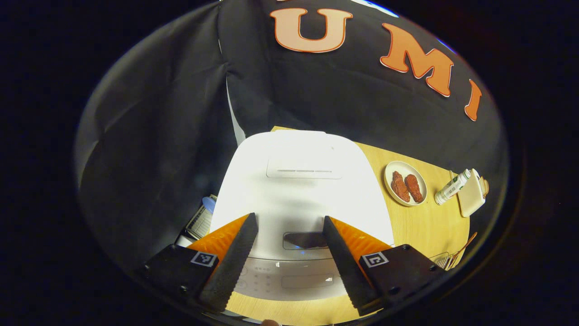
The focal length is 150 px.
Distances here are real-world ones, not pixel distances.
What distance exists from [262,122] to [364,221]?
0.798m

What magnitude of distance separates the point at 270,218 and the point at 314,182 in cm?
8.1

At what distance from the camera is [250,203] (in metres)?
0.170

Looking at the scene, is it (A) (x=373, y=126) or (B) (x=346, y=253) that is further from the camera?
(A) (x=373, y=126)

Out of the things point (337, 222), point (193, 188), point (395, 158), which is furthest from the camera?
point (193, 188)

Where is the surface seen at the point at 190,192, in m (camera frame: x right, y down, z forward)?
(-0.534, 0.165, 0.634)

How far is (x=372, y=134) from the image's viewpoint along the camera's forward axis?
1.878ft

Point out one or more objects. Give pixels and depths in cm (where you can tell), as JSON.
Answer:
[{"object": "small round plate", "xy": [405, 183], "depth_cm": 38.8}, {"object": "little white bottle", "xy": [451, 186]}, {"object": "pale wooden counter", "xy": [420, 227]}, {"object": "dark oblong button", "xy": [304, 240], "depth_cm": 14.0}, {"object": "white rice cooker", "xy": [301, 180], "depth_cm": 19.6}, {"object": "white toaster", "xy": [471, 193]}]

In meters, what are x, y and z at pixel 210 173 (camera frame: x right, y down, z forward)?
(-0.470, 0.053, 0.759)

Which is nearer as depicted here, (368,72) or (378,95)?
(368,72)

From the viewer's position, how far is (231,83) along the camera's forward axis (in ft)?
1.936

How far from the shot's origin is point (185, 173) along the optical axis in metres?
0.555

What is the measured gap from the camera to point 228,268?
2.62 inches

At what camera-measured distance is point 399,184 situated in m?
0.371

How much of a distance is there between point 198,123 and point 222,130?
0.196 meters

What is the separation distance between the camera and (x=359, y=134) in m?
0.603

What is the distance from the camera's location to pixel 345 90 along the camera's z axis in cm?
46.8

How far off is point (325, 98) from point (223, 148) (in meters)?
0.642
